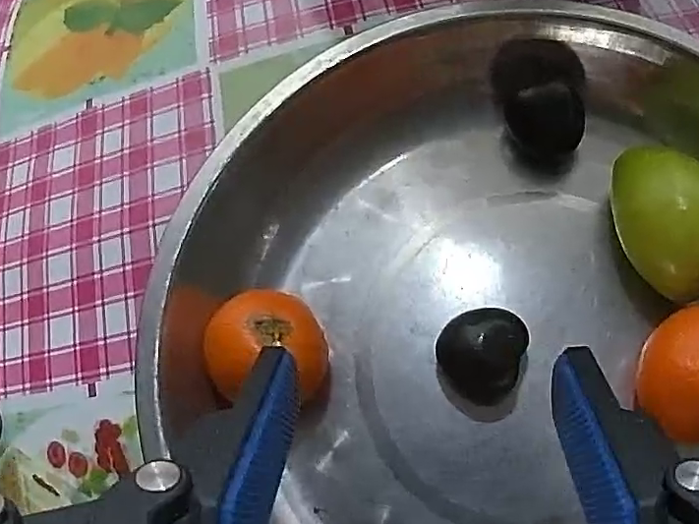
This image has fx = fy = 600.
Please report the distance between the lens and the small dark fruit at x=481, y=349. Around 167 millimeters
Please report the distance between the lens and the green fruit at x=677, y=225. Around 165 millimeters
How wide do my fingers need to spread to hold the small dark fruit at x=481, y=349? Around 25 millimeters
